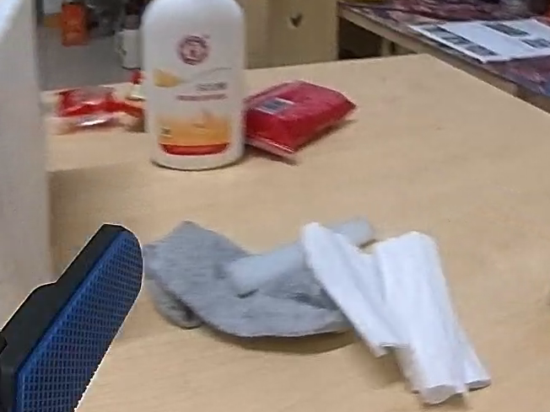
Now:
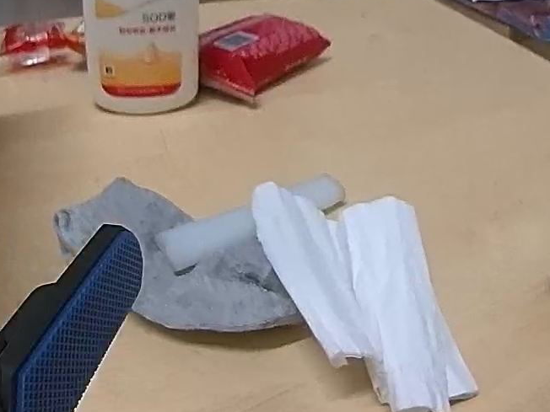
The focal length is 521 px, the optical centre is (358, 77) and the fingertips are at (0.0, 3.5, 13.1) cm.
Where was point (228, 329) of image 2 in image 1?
[288, 334]
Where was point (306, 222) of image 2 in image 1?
[346, 252]
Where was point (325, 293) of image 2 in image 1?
[366, 301]
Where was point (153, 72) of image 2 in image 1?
[205, 133]
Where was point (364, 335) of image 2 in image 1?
[398, 333]
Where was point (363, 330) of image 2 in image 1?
[397, 330]
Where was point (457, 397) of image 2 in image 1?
[474, 384]
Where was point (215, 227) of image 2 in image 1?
[271, 259]
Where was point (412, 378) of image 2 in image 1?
[437, 366]
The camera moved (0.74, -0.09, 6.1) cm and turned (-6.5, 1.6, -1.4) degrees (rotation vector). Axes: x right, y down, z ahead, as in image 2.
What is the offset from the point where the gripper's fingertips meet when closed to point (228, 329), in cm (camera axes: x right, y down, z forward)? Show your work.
Match in image 1: (288, 334)
Lens distortion: noticeable, but triangulation still works here
Without the rotation = (288, 334) rotated by (6.5, -1.6, 1.4) degrees = (271, 263)
Shift in y = 263 − 329 = -66 px
Pixels from centre = 263 − 77 = 186 px
Depth = (focal length × move down − pixels from centre × move ahead) / shift = (521 × (-0.09) − 186 × 6.1) / (-66) = (-46.89 − 1134.6) / (-66) = -1181.49 / (-66) = 17.9 cm
Right of the camera ≈ -5.0 cm
Down from the camera ≈ 9.7 cm
From the fingertips = (right, down, depth) − fingertips = (-5.0, 9.7, 17.9) − (0.0, 3.5, 13.1) = (-5.0, 6.2, 4.8) cm
Is that point where the fingertips would close? no
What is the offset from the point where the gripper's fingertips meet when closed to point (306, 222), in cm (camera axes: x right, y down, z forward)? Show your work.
Match in image 1: (346, 252)
Lens distortion: too large to triangulate
Depth ≈ 24.8 cm
Right of the camera ≈ -2.5 cm
Down from the camera ≈ 7.1 cm
From the fingertips = (right, down, depth) − fingertips = (-2.5, 7.1, 24.8) − (0.0, 3.5, 13.1) = (-2.5, 3.6, 11.7) cm
Is that point where the fingertips would close? no
